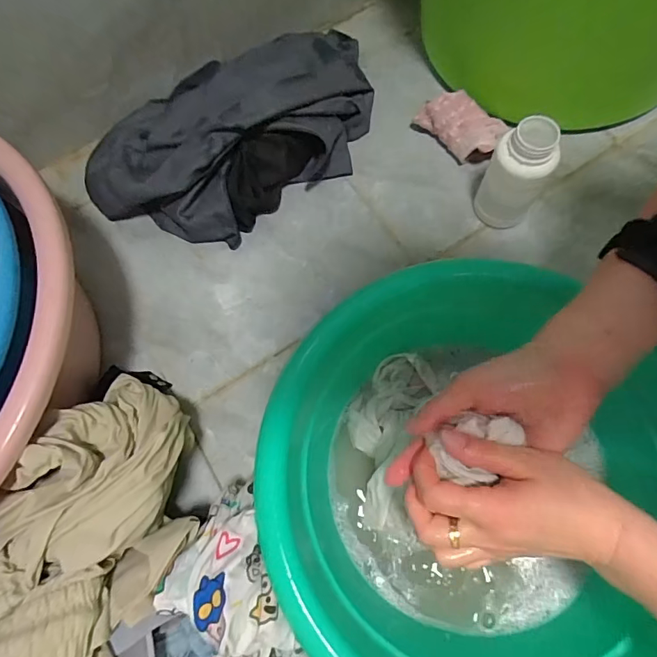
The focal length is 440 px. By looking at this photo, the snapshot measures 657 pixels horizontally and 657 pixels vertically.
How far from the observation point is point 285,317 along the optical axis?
1.609 feet

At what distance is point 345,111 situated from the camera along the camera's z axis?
54.6 centimetres

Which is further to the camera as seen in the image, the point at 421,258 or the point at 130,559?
the point at 421,258

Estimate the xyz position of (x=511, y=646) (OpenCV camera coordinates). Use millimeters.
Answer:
(141, 245, 341)

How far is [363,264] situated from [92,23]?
40.2 cm

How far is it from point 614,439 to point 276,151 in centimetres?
44.0

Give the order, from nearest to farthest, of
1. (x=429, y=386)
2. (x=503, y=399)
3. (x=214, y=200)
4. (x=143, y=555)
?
1. (x=503, y=399)
2. (x=143, y=555)
3. (x=429, y=386)
4. (x=214, y=200)

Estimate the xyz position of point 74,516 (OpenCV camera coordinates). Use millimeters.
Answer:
(-171, 127, 298)

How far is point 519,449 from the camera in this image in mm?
278

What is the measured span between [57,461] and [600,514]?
13.33 inches

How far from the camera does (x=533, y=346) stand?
0.941ft

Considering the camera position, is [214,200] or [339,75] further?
[339,75]

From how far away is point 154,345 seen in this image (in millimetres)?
484

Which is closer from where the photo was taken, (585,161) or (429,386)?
(429,386)

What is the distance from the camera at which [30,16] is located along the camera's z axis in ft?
1.507

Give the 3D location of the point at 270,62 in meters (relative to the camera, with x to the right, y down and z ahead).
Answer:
(-0.070, -0.322, 0.538)

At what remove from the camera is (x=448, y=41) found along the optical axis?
67.9cm

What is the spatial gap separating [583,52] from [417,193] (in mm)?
221

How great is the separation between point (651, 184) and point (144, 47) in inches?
24.91

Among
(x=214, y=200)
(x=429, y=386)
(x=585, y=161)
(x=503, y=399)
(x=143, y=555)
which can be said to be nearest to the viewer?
(x=503, y=399)

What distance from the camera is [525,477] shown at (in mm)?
266

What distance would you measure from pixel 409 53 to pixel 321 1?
0.804ft

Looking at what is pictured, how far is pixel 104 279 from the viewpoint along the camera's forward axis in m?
0.512
